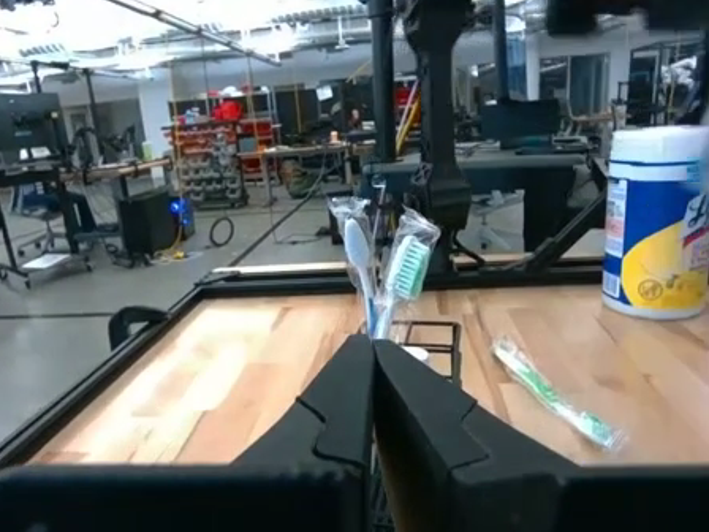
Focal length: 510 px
| point 551,287 depth estimate (millimetres) | 720 |
| est. distance point 551,287 to point 197,186 (millimetres) | 4421 |
| 3D dist point 276,288 to point 355,409 (millimetres) | 689 |
| depth at point 355,409 (millimetres) | 72 |
| point 41,448 depth value (millimetres) | 413 |
| further back: point 197,186 or point 276,288 | point 197,186 |
| line length point 41,448 to point 184,15 (millimetres) | 4884 |
| point 257,76 z-depth (millimetres) | 4735 |
